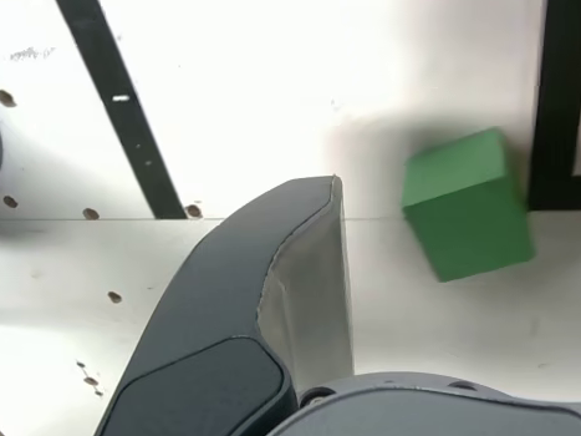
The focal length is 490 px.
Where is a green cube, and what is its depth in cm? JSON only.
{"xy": [462, 203], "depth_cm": 17.4}
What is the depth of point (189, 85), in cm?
21.1
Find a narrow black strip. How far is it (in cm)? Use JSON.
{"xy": [106, 75], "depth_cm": 21.6}
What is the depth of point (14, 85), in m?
0.228
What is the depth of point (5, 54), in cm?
21.9
